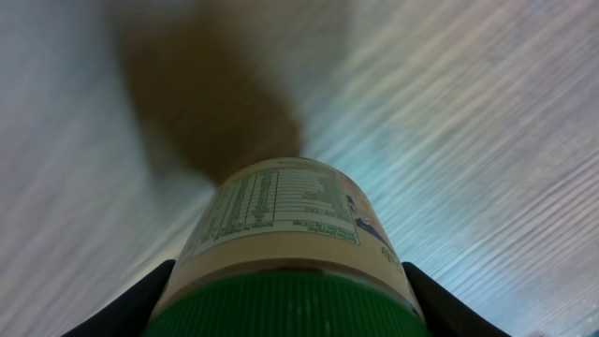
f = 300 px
camera to the spot at column 576, row 166 distance pls
Approximately 19.6 cm.
The spot at column 516, row 18: less than 10 cm from camera? Yes or no?
No
Between the spot at column 409, row 322 and the spot at column 338, row 211, which is further from where the shot was taken?
It would be the spot at column 338, row 211.
camera to the spot at column 430, row 106 distance pls
15.0 cm.
what is distance of the spot at column 198, row 63 to the camera
I'd say 11.8 cm.
The spot at column 119, row 55 — depth?
The spot at column 119, row 55 sits about 11.1 cm away.
The spot at column 430, row 106 to the spot at column 576, row 166, how far?
About 12.8 cm.
